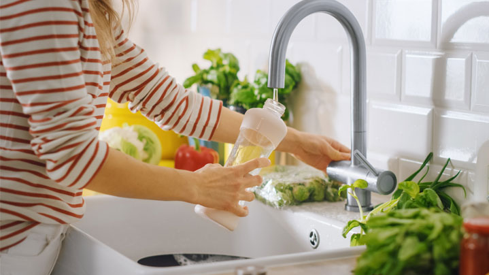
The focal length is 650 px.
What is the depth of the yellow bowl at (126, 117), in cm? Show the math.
Edge pixels: (106, 104), (188, 144)
Physical span: about 27.7 cm
Span in the image = sqrt((188 - 106)^2 + (144 - 104)^2) = 91 px
Depth = focal length * physical span / span in the image = 650 * 27.7 / 91 = 197.9 cm
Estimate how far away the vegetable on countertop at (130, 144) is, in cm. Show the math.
Edge pixels: (100, 131), (160, 159)
Physical span: about 18.3 cm
Span in the image = sqrt((160 - 100)^2 + (159 - 131)^2) = 66 px
Depth = focal length * physical span / span in the image = 650 * 18.3 / 66 = 180.2 cm
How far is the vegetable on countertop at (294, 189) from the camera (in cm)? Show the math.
Edge pixels: (255, 194), (345, 195)
Physical span: about 19.2 cm
Span in the image = sqrt((345 - 255)^2 + (195 - 194)^2) = 90 px
Depth = focal length * physical span / span in the image = 650 * 19.2 / 90 = 138.7 cm
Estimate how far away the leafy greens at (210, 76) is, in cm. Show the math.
Edge pixels: (192, 64), (237, 82)
Physical span: about 13.4 cm
Span in the image = sqrt((237 - 192)^2 + (82 - 64)^2) = 48 px
Depth = focal length * physical span / span in the image = 650 * 13.4 / 48 = 181.5 cm
